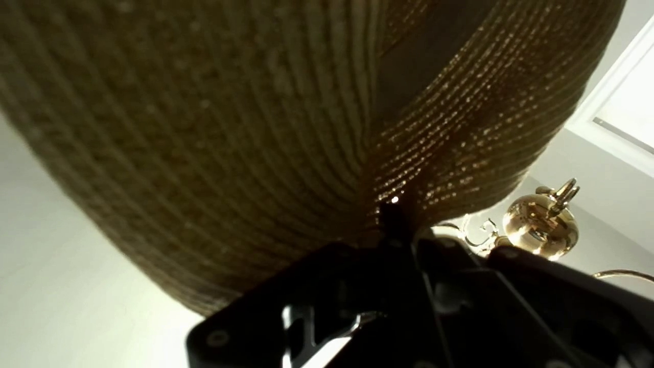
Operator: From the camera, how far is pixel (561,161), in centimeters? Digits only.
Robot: 201.4
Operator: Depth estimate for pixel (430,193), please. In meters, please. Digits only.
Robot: 0.146
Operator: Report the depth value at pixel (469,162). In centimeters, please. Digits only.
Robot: 14.5
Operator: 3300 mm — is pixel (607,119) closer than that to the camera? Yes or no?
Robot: Yes
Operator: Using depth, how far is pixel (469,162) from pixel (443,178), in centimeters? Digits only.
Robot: 1.2
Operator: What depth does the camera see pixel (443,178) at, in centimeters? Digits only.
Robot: 14.5
